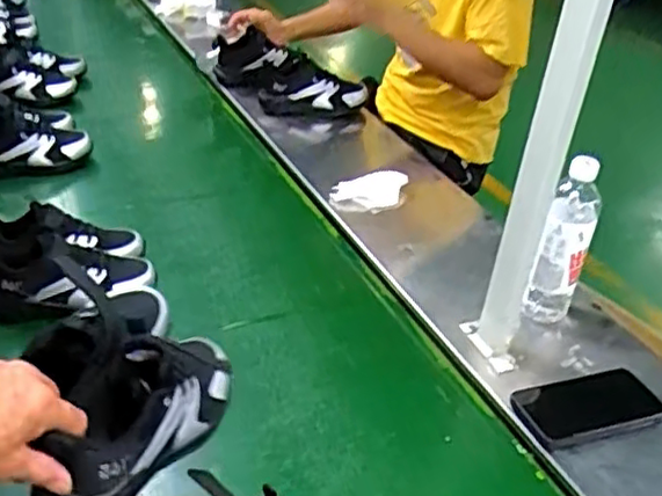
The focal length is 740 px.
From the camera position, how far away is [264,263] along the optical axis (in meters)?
1.096

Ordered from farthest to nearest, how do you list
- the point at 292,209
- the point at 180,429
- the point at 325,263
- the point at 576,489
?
the point at 292,209 → the point at 325,263 → the point at 576,489 → the point at 180,429

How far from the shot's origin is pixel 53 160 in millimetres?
1236

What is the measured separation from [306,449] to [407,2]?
2.977 feet

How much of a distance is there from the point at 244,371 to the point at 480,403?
282 mm

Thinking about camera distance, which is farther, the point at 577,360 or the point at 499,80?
the point at 499,80

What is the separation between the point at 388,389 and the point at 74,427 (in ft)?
1.510

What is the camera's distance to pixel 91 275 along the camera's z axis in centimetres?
91.9

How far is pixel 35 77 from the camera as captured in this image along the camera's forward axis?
146.9cm

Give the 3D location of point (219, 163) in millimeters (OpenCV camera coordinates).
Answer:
(-212, -160, 1406)

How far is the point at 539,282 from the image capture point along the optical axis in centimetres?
93.7

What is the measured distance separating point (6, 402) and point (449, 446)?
1.665 feet

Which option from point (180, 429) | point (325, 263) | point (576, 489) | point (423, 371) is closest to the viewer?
point (180, 429)

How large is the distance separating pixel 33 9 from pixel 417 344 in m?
1.415

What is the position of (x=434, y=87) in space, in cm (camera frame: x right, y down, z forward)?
(21.0, -32.8, 153.6)

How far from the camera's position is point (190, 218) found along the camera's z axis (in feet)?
3.805

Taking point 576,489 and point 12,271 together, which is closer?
point 576,489

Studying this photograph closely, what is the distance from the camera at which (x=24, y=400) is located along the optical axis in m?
0.500

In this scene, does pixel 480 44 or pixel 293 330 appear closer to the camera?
pixel 293 330

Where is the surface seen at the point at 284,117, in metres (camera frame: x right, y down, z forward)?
(-0.088, -0.247, 1.408)

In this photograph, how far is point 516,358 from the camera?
0.920 metres

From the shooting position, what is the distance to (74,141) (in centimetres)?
125.0

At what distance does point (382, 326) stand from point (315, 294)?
0.107 metres
